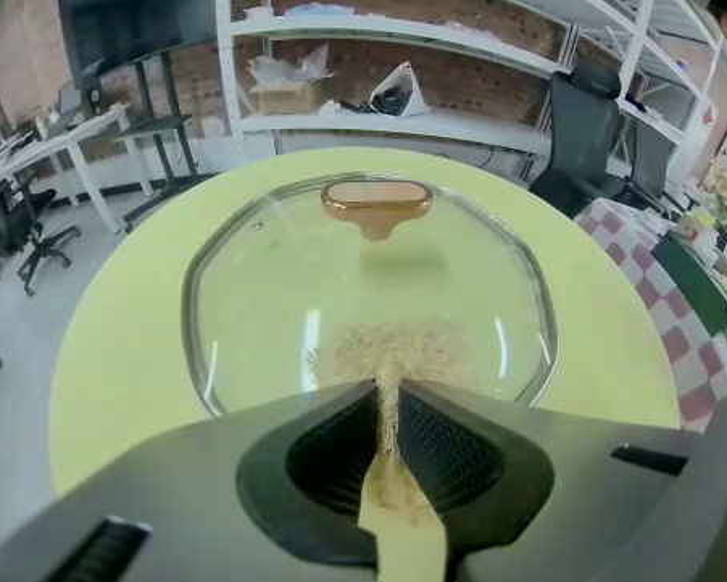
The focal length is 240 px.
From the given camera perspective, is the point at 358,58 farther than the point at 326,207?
Yes

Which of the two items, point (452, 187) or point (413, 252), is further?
point (452, 187)

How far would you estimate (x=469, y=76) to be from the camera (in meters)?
1.197

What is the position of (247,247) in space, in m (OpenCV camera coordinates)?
(-0.111, -0.040, 0.220)

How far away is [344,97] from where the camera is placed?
52.82 inches

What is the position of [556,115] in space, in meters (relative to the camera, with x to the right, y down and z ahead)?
(0.840, -0.755, 0.704)

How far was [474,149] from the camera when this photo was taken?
5.129 feet

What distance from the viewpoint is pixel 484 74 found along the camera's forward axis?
1.174 m

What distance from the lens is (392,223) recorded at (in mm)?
157

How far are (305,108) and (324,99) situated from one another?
20.3 centimetres

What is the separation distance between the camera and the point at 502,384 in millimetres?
144

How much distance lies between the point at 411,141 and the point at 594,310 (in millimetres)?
1768

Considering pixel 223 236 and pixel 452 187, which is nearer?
pixel 223 236

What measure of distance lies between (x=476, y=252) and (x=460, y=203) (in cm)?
8.6

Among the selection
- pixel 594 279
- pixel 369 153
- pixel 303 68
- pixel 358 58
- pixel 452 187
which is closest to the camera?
pixel 594 279

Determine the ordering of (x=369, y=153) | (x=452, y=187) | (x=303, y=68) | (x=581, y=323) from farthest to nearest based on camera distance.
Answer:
(x=303, y=68) > (x=369, y=153) > (x=452, y=187) > (x=581, y=323)

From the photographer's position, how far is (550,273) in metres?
0.208

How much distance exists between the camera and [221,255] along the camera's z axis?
0.696 feet

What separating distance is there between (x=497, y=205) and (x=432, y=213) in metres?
0.102

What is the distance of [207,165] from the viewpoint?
1627mm

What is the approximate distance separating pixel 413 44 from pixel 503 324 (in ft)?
5.763

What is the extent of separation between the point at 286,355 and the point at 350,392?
7.5 centimetres

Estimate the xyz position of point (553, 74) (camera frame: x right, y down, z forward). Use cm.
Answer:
(80.3, -90.9, 61.1)
